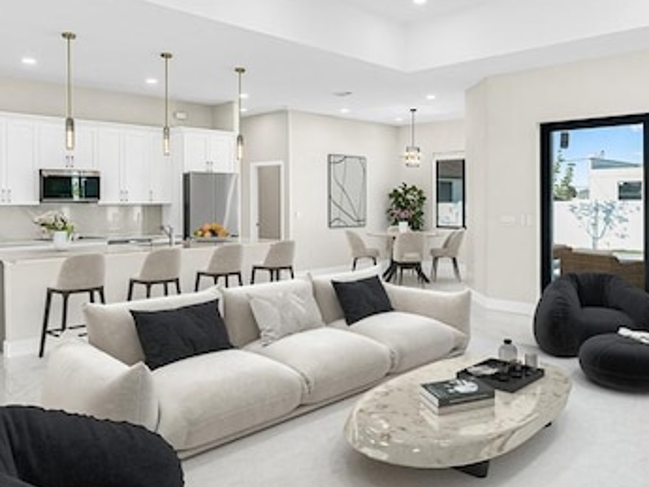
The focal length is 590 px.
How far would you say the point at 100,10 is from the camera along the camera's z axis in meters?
4.74

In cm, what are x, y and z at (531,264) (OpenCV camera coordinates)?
(248, 24, 709)

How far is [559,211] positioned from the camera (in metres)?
6.96

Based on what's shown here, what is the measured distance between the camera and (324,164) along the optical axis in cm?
1072

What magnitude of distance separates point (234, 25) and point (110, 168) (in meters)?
3.63

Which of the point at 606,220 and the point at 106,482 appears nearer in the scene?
the point at 106,482

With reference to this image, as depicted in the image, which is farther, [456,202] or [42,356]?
[456,202]

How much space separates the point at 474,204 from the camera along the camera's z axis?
25.6 ft

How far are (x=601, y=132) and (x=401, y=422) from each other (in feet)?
16.3

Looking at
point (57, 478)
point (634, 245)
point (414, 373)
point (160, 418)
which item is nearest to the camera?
point (57, 478)

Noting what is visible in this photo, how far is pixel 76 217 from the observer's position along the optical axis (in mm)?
7977

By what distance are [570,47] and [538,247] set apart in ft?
7.61

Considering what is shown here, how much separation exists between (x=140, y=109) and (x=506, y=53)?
5250mm

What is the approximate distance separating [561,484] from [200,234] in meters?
5.49

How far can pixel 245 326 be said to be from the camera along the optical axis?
13.8ft

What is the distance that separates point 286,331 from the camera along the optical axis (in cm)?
423

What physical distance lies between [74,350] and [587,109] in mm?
5722

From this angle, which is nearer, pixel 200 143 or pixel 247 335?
pixel 247 335

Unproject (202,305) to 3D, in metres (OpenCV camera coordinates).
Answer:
(-0.79, 0.40, 3.88)

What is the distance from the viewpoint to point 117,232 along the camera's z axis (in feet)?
27.7

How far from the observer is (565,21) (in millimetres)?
5634

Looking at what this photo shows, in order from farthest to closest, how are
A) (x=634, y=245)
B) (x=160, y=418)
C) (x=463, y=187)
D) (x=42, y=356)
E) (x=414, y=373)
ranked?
(x=463, y=187)
(x=634, y=245)
(x=42, y=356)
(x=414, y=373)
(x=160, y=418)

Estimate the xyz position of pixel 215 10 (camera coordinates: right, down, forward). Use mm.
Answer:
(-933, -2001, 4948)
